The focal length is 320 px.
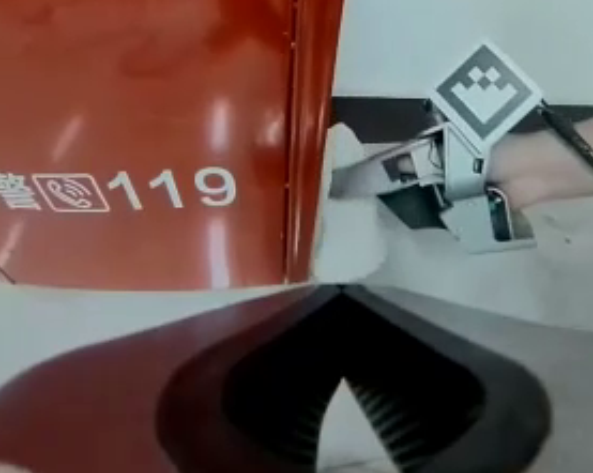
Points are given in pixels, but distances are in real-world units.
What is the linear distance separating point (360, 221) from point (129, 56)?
227 millimetres

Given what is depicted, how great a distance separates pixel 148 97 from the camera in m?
0.146

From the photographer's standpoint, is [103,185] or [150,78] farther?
[103,185]

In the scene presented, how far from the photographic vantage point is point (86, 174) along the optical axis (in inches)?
7.36

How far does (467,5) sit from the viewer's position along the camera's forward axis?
0.314 meters

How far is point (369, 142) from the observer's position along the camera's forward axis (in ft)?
1.574

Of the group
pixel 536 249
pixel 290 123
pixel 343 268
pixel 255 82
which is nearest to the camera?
pixel 255 82

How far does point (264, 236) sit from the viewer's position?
26.3 centimetres

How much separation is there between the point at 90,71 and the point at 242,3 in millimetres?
83

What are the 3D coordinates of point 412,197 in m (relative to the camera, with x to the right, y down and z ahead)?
(0.108, -0.033, 0.294)

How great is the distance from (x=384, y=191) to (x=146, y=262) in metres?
0.209

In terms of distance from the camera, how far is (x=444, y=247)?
386 millimetres

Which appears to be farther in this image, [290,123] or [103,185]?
[103,185]

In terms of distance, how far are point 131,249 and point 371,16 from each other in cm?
36.3

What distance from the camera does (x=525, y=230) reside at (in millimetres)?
232

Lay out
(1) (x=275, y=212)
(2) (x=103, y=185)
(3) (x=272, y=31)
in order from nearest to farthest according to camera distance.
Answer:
(3) (x=272, y=31) < (2) (x=103, y=185) < (1) (x=275, y=212)

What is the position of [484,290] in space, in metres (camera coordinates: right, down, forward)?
(0.217, 0.074, 0.360)

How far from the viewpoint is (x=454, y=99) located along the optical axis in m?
0.199

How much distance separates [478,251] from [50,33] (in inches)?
12.22

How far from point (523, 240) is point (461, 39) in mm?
304

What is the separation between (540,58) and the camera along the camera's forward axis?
37.3cm

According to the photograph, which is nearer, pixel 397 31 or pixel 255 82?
pixel 255 82

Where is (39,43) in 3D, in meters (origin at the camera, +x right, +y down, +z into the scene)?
(-0.125, -0.079, 0.115)
